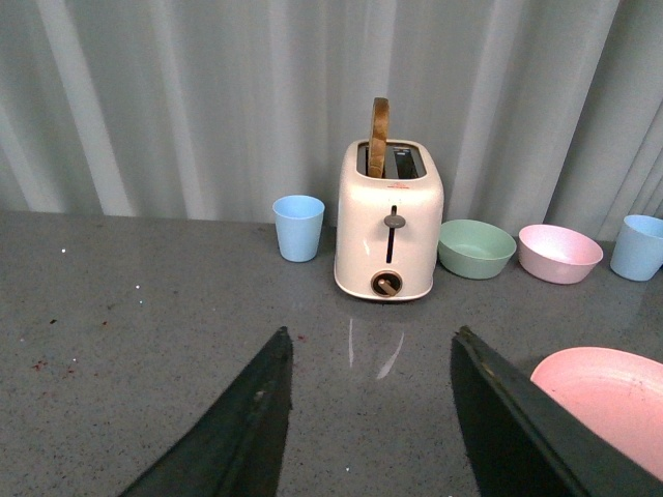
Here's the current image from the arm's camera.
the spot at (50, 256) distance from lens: 649 millimetres
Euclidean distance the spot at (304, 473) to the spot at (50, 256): 546 millimetres
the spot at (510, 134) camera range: 672 millimetres
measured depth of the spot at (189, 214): 769 millimetres
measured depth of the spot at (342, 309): 558 millimetres
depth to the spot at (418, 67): 634 millimetres
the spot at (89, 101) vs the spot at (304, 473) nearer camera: the spot at (304, 473)
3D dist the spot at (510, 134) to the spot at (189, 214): 579 millimetres
